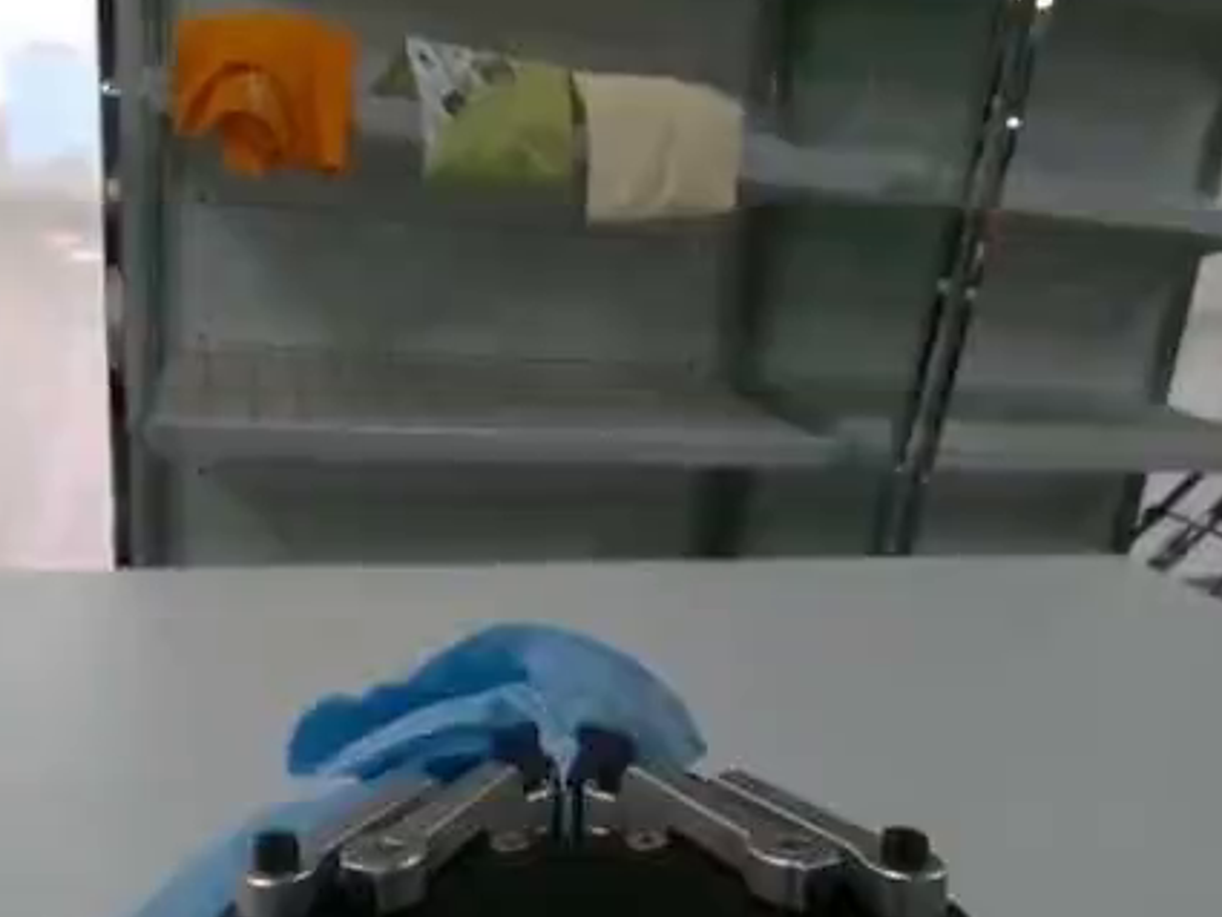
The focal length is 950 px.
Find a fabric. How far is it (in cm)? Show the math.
Pixel: (260, 90)
Edge pixels: (171, 94), (352, 94)
Span in pixels = 352 - 171 = 181 px
Physical span ≈ 18.1 cm
Depth = focal length × physical span / span in pixels = 950 × 18.1 / 181 = 95.0 cm
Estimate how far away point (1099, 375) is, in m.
1.847
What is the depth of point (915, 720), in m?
0.491
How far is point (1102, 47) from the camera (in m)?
1.599
